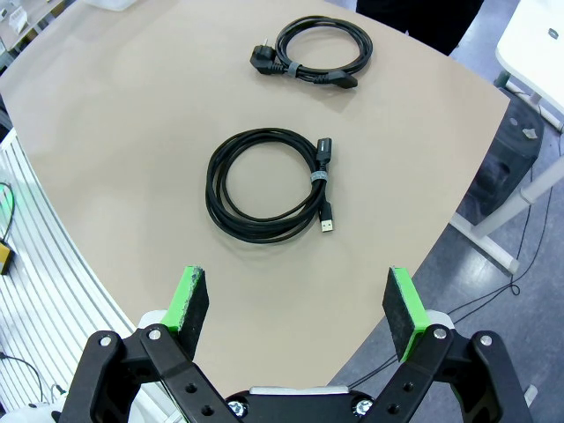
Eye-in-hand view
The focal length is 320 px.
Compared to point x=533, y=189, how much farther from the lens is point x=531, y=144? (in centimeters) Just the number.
13.7
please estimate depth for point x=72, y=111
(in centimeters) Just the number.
49.7
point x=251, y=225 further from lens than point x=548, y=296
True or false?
False
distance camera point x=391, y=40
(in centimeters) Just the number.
44.9
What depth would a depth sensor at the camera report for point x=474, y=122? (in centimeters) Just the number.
38.3
